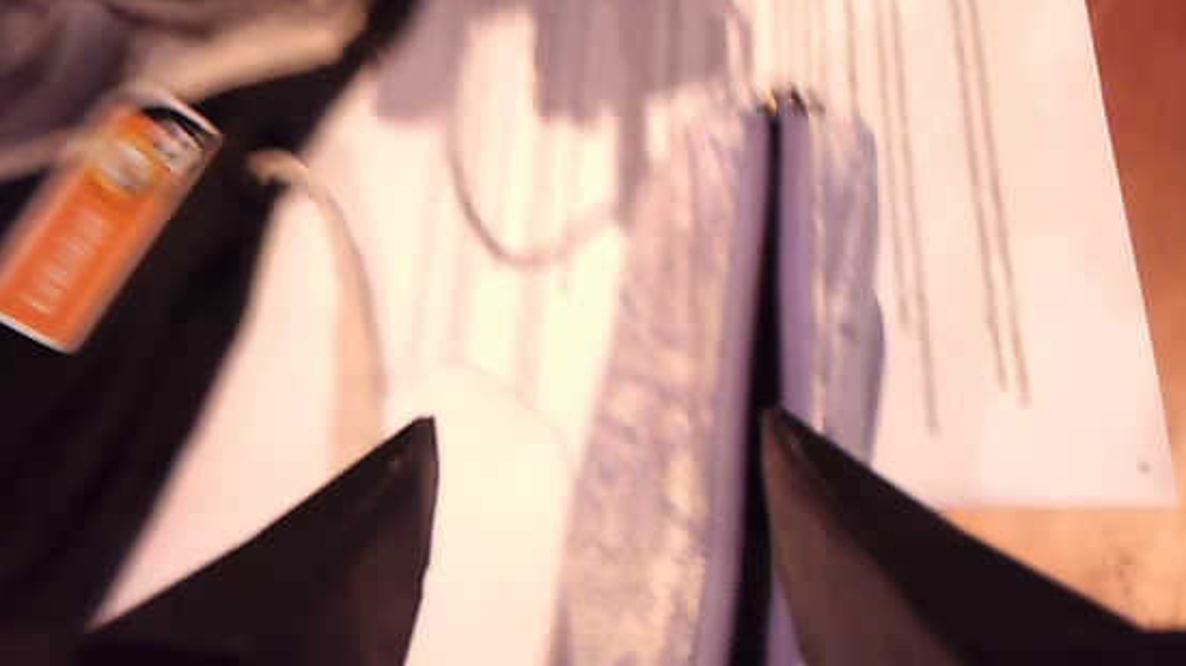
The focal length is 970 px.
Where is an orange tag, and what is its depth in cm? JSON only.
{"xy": [93, 220], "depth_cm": 36.3}
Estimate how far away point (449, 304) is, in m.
0.310
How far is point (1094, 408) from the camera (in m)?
0.229
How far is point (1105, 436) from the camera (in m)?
0.226
